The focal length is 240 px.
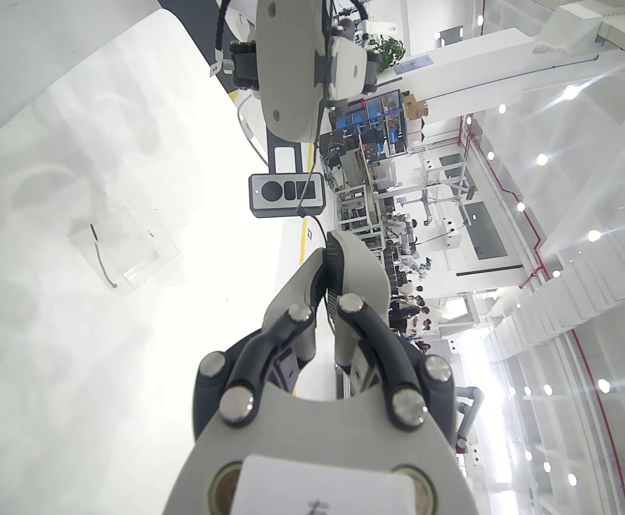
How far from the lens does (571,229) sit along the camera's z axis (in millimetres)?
3963

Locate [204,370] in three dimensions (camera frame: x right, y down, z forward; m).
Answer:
(-0.035, 0.039, 0.070)

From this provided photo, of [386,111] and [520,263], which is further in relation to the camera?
[520,263]

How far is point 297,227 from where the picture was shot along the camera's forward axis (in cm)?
289.2

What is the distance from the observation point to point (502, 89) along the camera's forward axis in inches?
167.31

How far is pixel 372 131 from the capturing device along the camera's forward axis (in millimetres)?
4733

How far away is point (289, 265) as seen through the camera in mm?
2493

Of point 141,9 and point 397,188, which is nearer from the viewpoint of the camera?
point 141,9

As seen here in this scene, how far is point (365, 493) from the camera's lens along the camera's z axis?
4.2cm

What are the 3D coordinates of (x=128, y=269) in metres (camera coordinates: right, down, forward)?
(-0.273, 0.037, 0.324)

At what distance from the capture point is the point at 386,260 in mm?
3816

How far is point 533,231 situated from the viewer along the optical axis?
502.6 cm

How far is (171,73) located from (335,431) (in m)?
0.639

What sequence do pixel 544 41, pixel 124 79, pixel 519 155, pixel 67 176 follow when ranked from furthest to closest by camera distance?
pixel 519 155, pixel 544 41, pixel 124 79, pixel 67 176

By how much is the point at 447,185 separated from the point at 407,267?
97.85 inches

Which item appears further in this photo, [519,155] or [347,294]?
[519,155]

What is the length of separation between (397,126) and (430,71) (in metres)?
1.078

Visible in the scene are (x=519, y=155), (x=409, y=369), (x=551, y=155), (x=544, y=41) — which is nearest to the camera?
(x=409, y=369)

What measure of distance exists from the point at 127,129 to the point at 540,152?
21.725 ft

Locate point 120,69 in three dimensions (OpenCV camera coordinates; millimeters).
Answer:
(-320, -287, 347)

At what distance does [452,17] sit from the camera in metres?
4.803

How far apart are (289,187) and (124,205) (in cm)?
29.8

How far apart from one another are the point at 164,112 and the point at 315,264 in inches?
19.76
